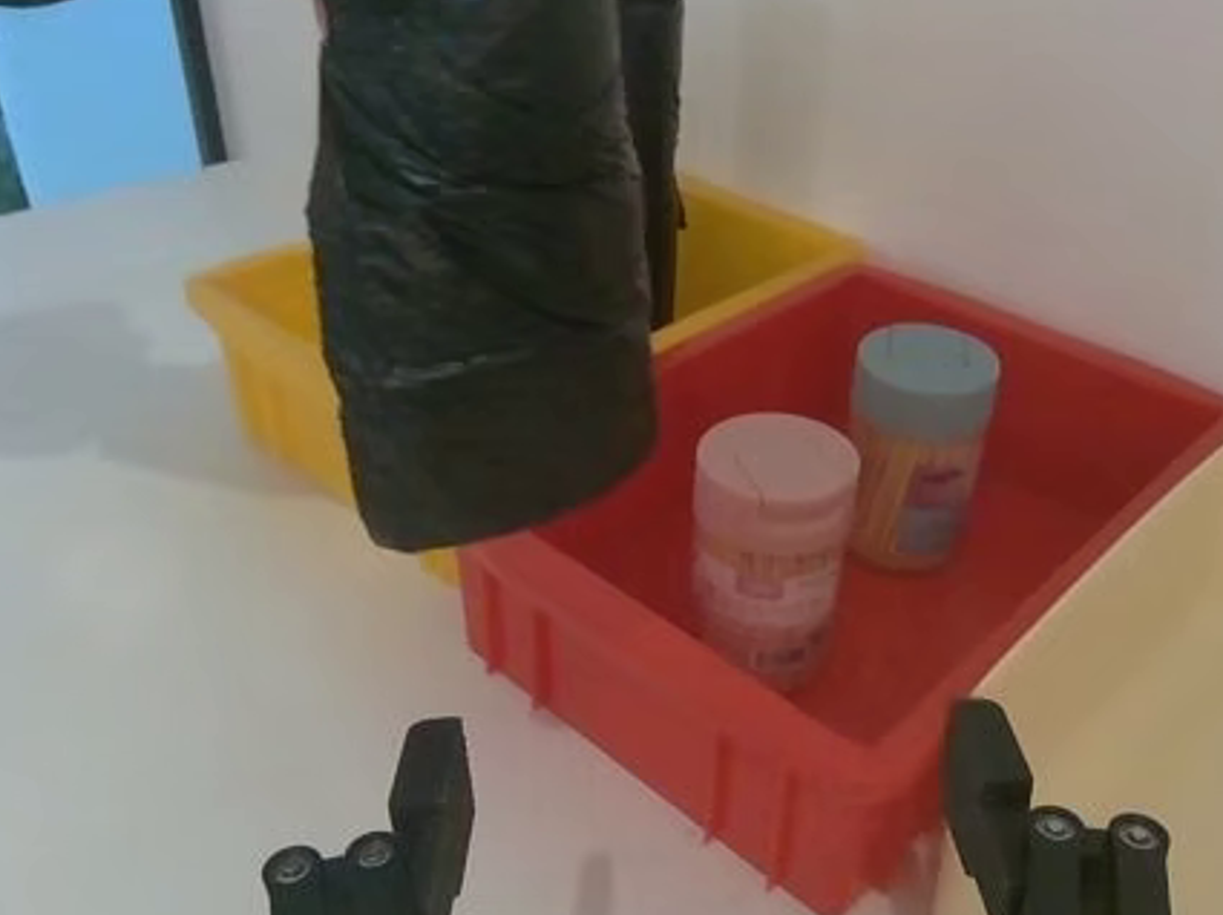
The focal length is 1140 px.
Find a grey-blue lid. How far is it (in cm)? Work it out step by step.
Location: (928, 381)
Edges: (855, 370), (994, 393)
Span in the image = √((994 - 855)² + (393 - 370)²) = 141 px
Actual span ≈ 4.7 cm
Depth = focal length × actual span / span in the image = 1140 × 4.7 / 141 = 38.0 cm
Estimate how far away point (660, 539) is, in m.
0.430
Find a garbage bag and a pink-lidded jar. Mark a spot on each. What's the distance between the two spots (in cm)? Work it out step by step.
Garbage bag: at (473, 185), depth ≈ 17.3 cm
Pink-lidded jar: at (772, 473), depth ≈ 33.1 cm
Difference across the image ≈ 7.2 cm
Depth difference = 33.1 - 17.3 = 15.8 cm
Straight-line distance = √(difference across the image² + depth difference²) = √(7.2² + 15.8²) = 17.4 cm
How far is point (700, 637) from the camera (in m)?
0.368
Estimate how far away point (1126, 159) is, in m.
0.407
